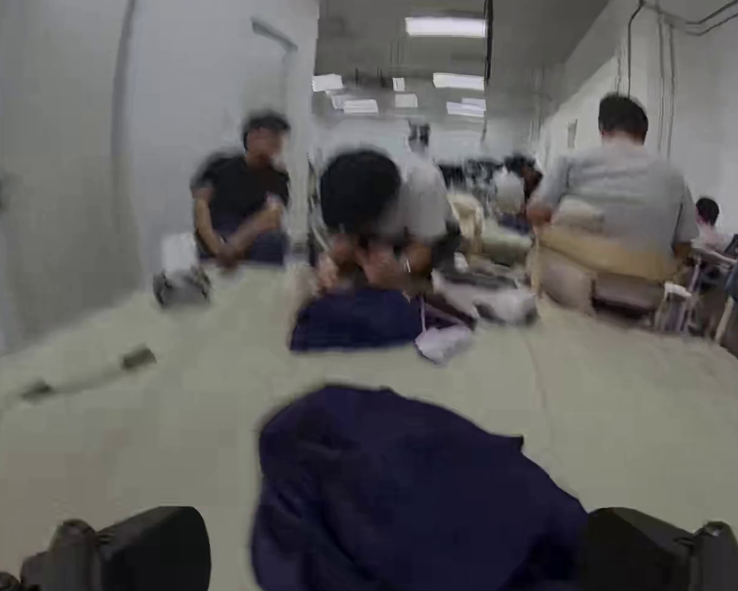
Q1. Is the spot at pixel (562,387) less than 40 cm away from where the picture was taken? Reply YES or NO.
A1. NO.

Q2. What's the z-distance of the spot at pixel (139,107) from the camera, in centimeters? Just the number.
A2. 159.8

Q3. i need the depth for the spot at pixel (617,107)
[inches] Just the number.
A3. 37.3

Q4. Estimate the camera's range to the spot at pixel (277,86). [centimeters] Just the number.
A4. 279.7

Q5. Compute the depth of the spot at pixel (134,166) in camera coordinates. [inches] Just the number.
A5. 66.6

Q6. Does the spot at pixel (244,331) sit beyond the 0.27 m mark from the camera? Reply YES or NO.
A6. YES.

